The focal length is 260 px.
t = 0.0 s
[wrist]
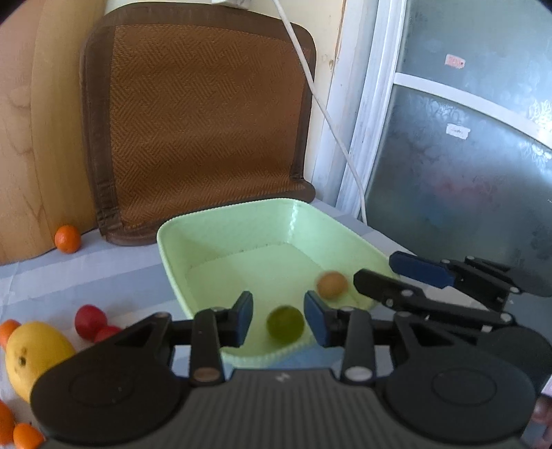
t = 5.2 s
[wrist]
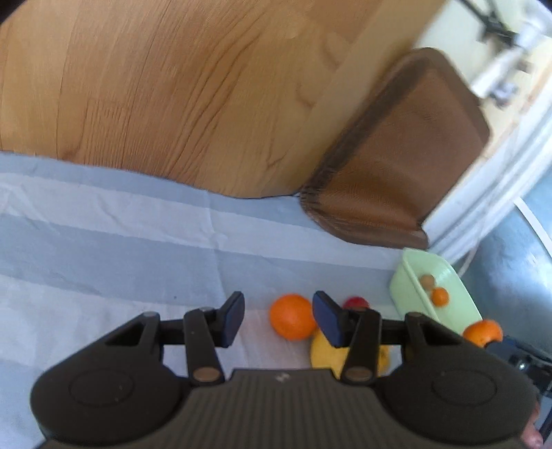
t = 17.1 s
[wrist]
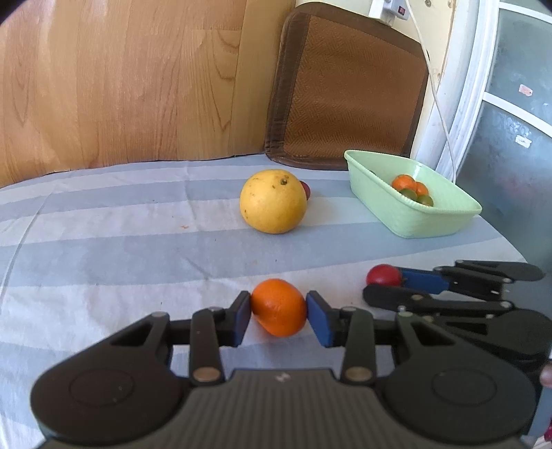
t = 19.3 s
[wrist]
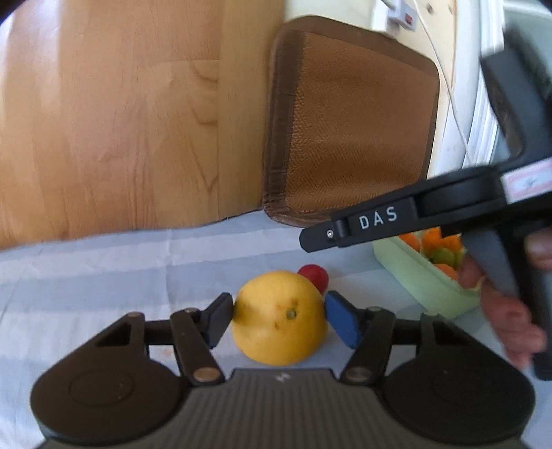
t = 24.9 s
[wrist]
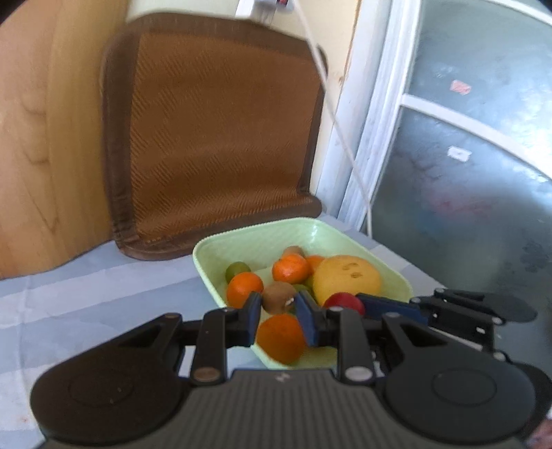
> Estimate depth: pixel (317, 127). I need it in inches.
About 18.7 in.
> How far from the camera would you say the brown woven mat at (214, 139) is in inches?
About 13.4 in.
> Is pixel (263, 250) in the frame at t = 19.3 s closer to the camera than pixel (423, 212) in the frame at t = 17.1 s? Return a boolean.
False
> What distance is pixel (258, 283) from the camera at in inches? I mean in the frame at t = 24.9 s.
About 9.1 in.
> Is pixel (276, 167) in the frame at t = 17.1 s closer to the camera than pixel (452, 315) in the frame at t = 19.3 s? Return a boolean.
False
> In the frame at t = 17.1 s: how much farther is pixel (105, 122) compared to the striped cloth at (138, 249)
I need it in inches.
About 4.2 in.
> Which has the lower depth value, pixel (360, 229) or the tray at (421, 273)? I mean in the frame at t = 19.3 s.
Pixel (360, 229).
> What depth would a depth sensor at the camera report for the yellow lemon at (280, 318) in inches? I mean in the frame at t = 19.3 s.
About 5.5 in.
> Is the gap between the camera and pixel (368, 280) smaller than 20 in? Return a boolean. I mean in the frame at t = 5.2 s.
True
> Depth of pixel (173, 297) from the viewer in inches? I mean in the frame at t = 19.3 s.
About 8.5 in.
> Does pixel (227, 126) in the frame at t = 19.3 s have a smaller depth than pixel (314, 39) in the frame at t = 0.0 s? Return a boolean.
True
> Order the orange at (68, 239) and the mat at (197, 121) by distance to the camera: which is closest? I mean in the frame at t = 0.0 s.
The orange.
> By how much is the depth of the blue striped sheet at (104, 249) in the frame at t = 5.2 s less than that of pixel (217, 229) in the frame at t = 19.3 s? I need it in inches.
6.7 in.
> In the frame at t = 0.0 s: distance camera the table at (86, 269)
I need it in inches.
About 9.1 in.
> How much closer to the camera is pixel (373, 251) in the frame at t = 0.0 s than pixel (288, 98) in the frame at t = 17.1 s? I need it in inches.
7.2 in.
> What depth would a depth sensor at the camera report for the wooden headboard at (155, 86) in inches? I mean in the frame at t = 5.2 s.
About 7.5 in.
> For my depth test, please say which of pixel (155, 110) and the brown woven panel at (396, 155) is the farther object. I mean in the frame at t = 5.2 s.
The brown woven panel at (396, 155).
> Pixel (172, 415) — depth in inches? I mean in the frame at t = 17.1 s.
About 1.7 in.
